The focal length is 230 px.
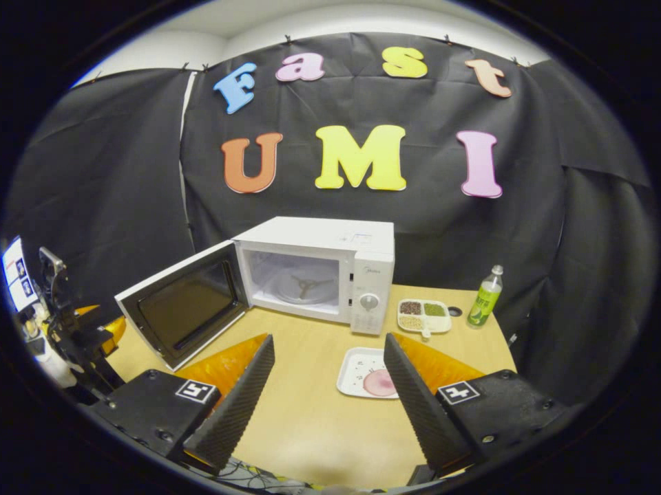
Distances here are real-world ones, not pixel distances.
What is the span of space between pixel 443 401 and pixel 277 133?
1012 millimetres

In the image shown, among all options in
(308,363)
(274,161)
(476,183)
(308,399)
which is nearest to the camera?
(308,399)

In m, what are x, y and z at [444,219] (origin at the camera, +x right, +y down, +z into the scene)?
(0.435, -0.123, 0.757)

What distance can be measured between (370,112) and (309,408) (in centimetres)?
106.5

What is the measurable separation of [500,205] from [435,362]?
859 millimetres

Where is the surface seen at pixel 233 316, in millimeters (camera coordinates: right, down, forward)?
(-280, 226, 565)

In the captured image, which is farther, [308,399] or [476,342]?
[476,342]

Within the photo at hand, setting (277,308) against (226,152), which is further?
(226,152)

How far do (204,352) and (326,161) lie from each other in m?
0.849

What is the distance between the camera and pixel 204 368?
0.086 meters

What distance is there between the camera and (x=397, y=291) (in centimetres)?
73.4

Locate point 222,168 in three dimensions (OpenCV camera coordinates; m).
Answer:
(-0.530, -0.449, 0.927)

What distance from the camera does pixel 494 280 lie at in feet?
1.452

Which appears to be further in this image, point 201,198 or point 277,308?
point 201,198

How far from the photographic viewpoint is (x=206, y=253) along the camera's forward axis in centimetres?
46.5

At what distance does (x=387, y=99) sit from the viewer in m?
0.673

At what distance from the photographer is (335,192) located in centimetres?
85.3

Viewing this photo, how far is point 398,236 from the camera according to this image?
33.15 inches

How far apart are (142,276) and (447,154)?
4.619ft

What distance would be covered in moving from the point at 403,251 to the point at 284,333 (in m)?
0.574

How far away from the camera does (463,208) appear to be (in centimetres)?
71.7

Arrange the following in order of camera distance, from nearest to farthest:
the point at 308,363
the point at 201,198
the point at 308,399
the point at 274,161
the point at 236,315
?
the point at 308,399 < the point at 308,363 < the point at 236,315 < the point at 274,161 < the point at 201,198

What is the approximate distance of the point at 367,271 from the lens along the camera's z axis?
17.84 inches
